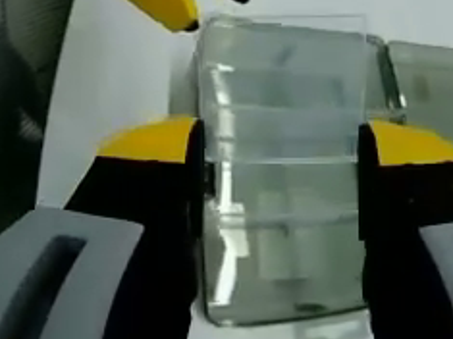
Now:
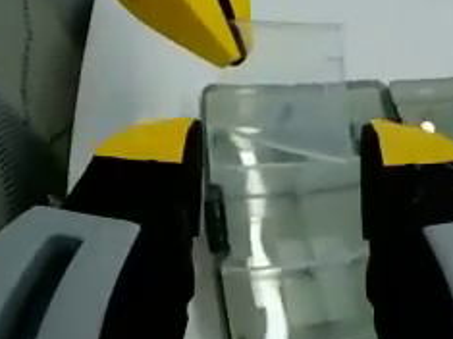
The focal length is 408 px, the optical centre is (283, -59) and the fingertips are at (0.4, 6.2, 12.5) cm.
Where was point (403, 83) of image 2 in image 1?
[399, 44]
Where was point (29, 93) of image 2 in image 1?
[15, 15]
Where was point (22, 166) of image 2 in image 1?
[0, 86]
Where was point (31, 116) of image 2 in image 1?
[17, 39]
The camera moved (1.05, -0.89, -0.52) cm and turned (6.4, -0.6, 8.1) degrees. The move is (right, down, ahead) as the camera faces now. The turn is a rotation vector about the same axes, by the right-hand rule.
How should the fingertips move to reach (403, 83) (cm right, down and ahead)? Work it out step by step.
In image 1: (399, 44)
Lens distortion: too large to triangulate
Depth ≈ 25.6 cm
Right of the camera ≈ 8.2 cm
Down from the camera ≈ 9.6 cm
From the fingertips = (right, down, depth) - fingertips = (8.2, 9.6, 25.6) - (0.4, 6.2, 12.5) = (7.8, 3.4, 13.1) cm
Between the fingers? no
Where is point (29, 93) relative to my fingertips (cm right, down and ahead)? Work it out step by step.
In image 1: (15, 15)
Lens distortion: too large to triangulate
Depth ≈ 23.9 cm
Right of the camera ≈ -18.3 cm
Down from the camera ≈ 11.0 cm
From the fingertips = (right, down, depth) - fingertips = (-18.3, 11.0, 23.9) - (0.4, 6.2, 12.5) = (-18.7, 4.8, 11.4) cm
Between the fingers? no
